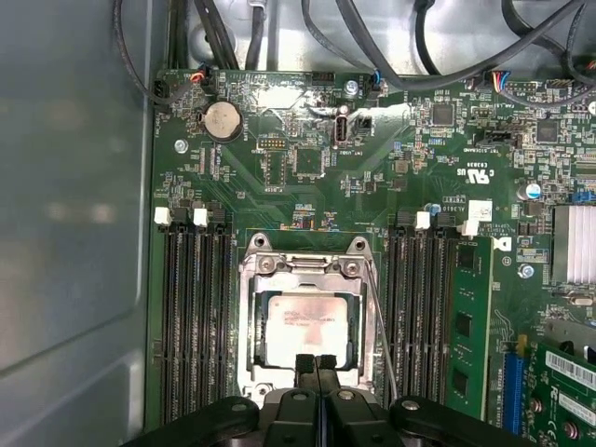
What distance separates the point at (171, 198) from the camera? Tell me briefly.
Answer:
Depth: 0.208 meters.
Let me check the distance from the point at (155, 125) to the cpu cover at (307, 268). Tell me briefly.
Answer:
Around 0.118 meters, point to point.
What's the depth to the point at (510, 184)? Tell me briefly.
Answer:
Roughly 0.204 meters.
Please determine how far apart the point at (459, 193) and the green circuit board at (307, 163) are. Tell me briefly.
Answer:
I get 0.086 meters.
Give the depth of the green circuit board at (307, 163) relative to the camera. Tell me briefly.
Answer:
Approximately 0.207 meters.
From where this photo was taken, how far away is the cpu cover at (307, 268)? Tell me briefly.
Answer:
About 0.201 meters from the camera.
